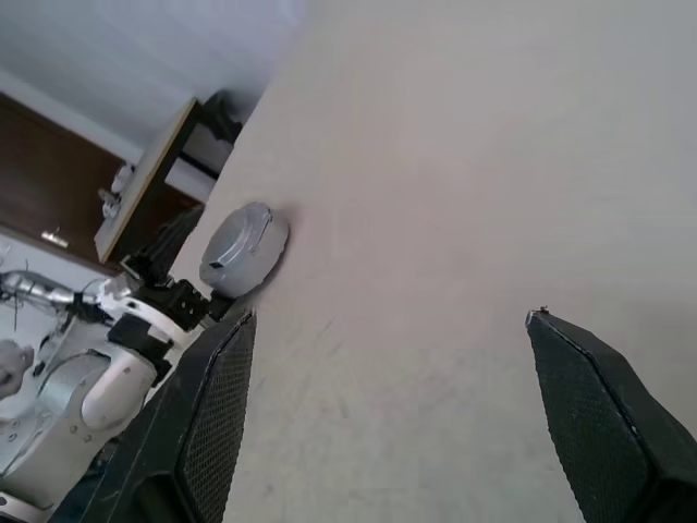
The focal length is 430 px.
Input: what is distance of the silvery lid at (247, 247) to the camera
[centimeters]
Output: approx. 34.4 centimeters
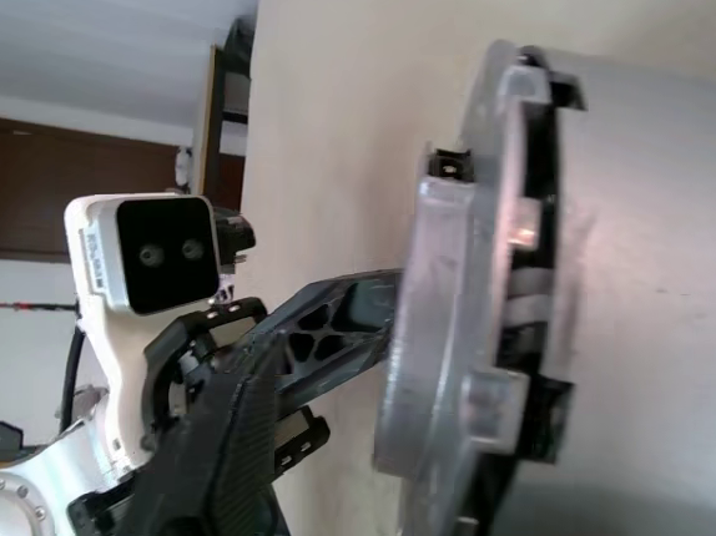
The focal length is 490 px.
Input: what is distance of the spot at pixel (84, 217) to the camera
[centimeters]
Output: approx. 15.4 centimeters
